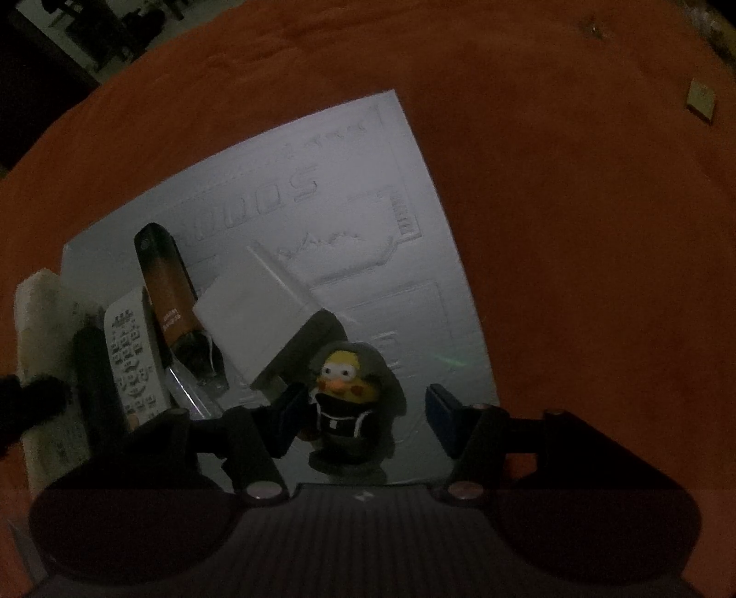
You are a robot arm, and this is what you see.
The range from the camera to the orange tablecloth at <575, 230> is 147 millimetres.
The camera sees the spot at pixel <627, 350> at a depth of 134 millimetres.
The z-distance from the camera to the spot at pixel <593, 393> is 136 millimetres.
The straight-line distance between the spot at pixel <627, 350> and the orange tablecloth at <575, 230> is 66 millimetres.
